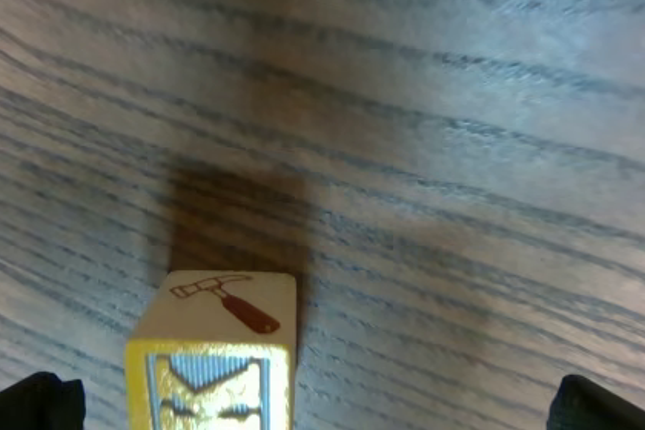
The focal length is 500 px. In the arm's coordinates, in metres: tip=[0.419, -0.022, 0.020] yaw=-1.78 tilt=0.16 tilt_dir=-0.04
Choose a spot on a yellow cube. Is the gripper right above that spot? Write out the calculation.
Yellow cube: at (211, 344)
Going straight down, the gripper lands at: (291, 404)
Gap right in the picture ≈ -0.014 m
Gap up in the picture ≈ 0.014 m
Picture right, in the arm's axes = (cos(yaw), sin(yaw)) = (cos(-1.78), sin(-1.78)) = (-0.208, -0.978)
Picture up, in the arm's axes = (-sin(yaw), cos(yaw)) = (0.978, -0.208)
Move = gap right × picture right + gap up × picture up = -0.014 × (-0.208, -0.978) + 0.014 × (0.978, -0.208) = (0.017, 0.011) m
Target = tip + move = (0.419, -0.022) + (0.017, 0.011) = (0.436, -0.011) m
Length of the move = √(0.017² + 0.011²) = 0.02025 m
Lined up (within 0.02 m)? 0.02025 ≥ 0.02, so no
